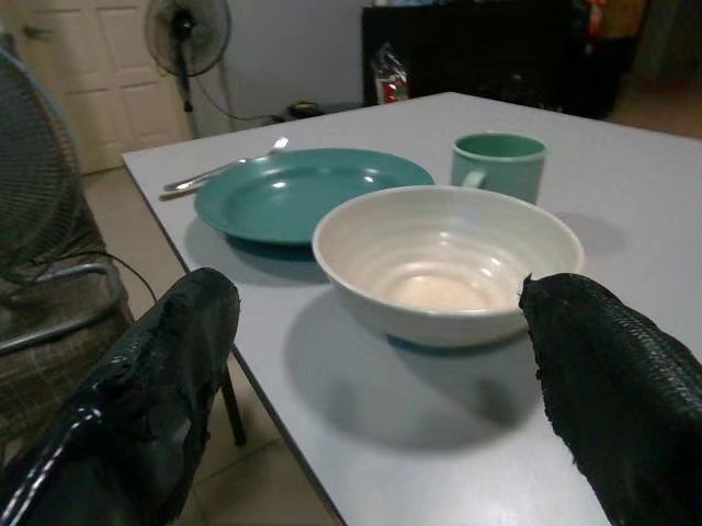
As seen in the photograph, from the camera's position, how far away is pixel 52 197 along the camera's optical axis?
0.77m

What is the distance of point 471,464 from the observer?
0.693 feet

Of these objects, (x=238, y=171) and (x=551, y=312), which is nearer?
(x=551, y=312)

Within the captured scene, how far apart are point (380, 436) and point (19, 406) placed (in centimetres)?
70.0

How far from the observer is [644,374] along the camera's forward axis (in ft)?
0.20

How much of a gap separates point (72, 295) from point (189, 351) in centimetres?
86.7

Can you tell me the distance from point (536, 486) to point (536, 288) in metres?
0.15

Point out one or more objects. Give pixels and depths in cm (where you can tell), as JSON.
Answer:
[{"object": "wire grille", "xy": [43, 208]}, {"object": "bowl", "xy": [444, 258], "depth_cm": 31.7}, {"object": "floor fan", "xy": [187, 32]}]

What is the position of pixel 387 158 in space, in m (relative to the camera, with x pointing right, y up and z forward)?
(0.039, 0.107, 0.482)

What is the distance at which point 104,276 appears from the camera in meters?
0.84

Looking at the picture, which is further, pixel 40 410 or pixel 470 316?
pixel 40 410

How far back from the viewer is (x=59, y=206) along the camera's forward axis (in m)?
0.79

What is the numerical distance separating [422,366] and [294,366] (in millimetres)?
78

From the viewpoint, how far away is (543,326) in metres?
0.09

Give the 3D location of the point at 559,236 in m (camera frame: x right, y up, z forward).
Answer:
(0.131, 0.013, 0.280)

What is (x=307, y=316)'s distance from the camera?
31.3cm

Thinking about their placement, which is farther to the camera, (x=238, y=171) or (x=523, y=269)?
(x=238, y=171)

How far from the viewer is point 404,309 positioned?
0.22m
